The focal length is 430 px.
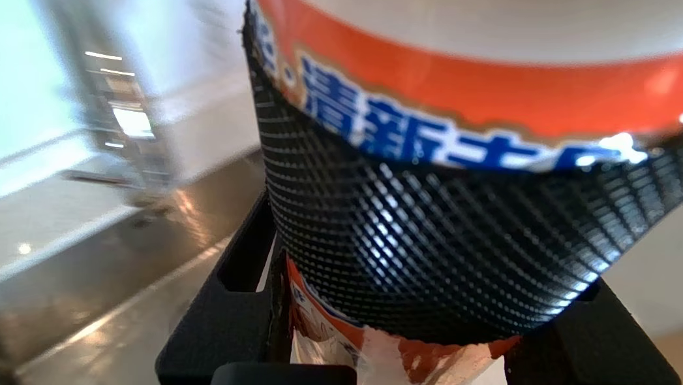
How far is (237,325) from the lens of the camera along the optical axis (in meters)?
0.082

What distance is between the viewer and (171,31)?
482 millimetres

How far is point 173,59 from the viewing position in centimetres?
50.7

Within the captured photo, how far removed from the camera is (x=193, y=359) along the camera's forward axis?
0.247ft

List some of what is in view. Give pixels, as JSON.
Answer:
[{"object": "bottle", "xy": [488, 78]}]

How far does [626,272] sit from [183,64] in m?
0.600

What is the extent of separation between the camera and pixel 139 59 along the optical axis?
0.479 m

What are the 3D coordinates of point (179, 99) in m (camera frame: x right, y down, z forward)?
(-0.208, -0.121, 0.548)

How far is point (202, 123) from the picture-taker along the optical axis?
57.8 centimetres

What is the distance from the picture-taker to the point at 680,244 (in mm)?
452

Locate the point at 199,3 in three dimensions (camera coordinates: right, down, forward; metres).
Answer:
(-0.163, -0.217, 0.483)

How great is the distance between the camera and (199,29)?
503 mm
